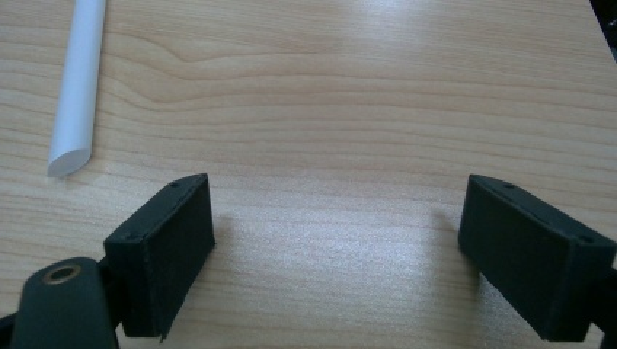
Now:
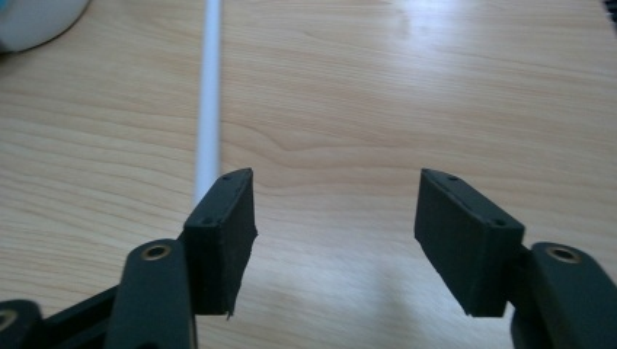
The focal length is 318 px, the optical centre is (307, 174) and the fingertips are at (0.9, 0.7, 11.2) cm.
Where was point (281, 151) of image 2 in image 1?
[179, 63]
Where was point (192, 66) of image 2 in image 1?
out of view
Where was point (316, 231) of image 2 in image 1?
[214, 148]
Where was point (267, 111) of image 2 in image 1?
[164, 19]
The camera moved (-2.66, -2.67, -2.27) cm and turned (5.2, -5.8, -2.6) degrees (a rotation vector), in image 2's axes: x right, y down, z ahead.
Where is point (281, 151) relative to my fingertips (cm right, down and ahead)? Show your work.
Match in image 1: (179, 63)
Lens distortion: small
With the camera's turn undone = (179, 63) rotated by (-5.2, 5.8, 2.6) degrees = (222, 93)
Shift in x = 222 - 281 = -59 px
Pixels from centre = 222 - 307 = -85 px
Depth = (focal length * move right - pixels from centre * move ahead) / shift = (318 * (-2.66) - (-85) * (-2.27)) / (-59) = (-845.88 - 192.95) / (-59) = -1038.83 / (-59) = 17.6 cm
Right of the camera = (x - centre x) * depth / focal length = (281 - 307) * 17.6 / 318 = -1.4 cm
Down from the camera = (y - centre y) * depth / focal length = (151 - 174) * 17.6 / 318 = -1.3 cm
Offset = (right, down, depth) - fingertips = (-1.4, -1.3, 17.6) - (0.9, 0.7, 11.2) = (-2.3, -2.0, 6.4) cm
Between the fingers? no
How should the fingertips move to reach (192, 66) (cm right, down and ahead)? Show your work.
Match in image 1: out of view, so can't triangulate
Depth: about 22.1 cm
Right of the camera = (x - centre x) * depth / focal length = (192 - 307) * 22.1 / 318 = -8.0 cm
Down from the camera = (y - centre y) * depth / focal length = (66 - 174) * 22.1 / 318 = -7.5 cm
Offset = (right, down, depth) - fingertips = (-8.0, -7.5, 22.1) - (0.9, 0.7, 11.2) = (-8.9, -8.2, 10.9) cm
Between the fingers? no
